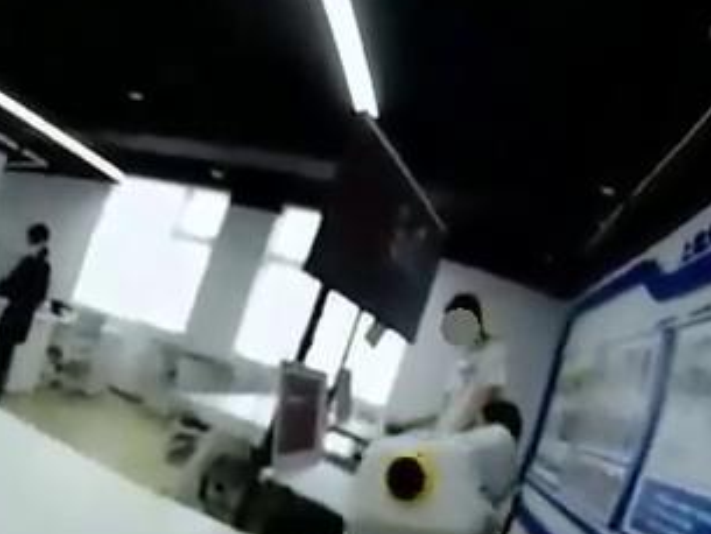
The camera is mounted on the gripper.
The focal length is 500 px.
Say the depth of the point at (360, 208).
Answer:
3.3 feet
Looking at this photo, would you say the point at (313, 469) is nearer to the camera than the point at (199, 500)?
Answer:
yep
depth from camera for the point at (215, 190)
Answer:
17.4 feet
